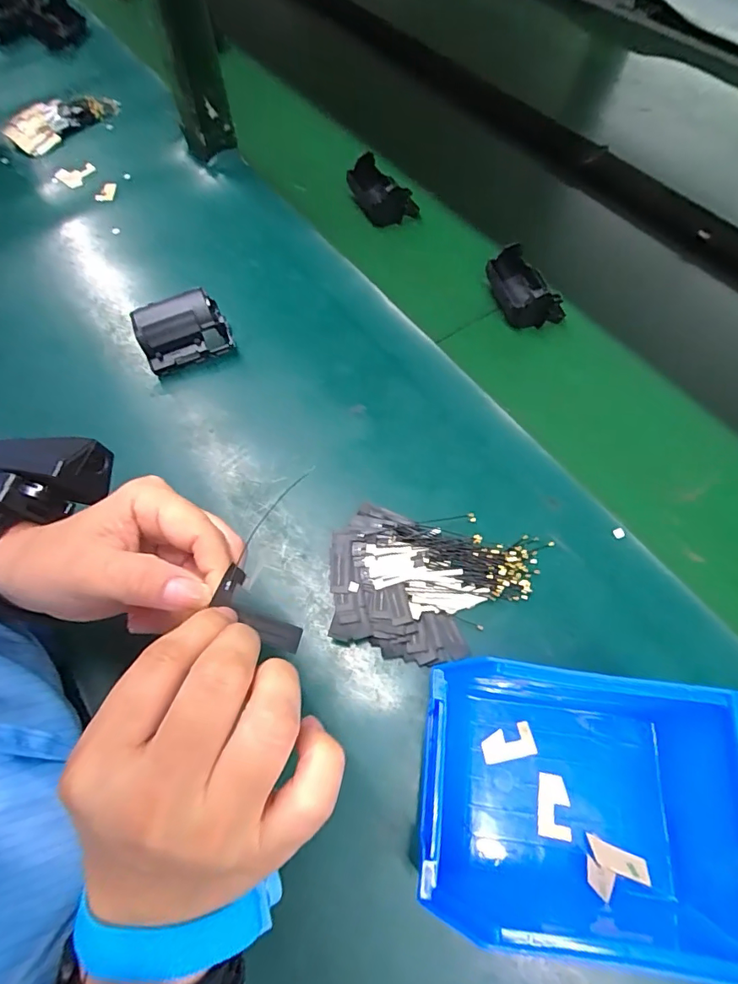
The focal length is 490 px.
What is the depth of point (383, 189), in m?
0.478
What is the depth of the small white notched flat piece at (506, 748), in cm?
27.7
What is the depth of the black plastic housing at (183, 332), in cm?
40.3
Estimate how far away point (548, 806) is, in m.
0.260
